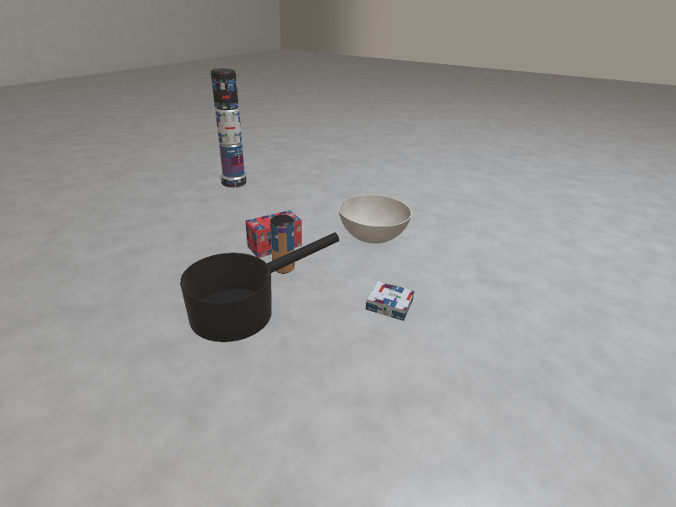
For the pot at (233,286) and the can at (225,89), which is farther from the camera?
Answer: The can
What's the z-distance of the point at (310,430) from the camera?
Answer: 61.6 cm
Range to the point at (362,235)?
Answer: 105.2 cm
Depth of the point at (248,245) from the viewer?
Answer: 105.8 cm
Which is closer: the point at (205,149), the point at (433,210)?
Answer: The point at (433,210)
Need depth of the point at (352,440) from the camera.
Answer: 60.5 cm
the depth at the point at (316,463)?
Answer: 57.3 cm
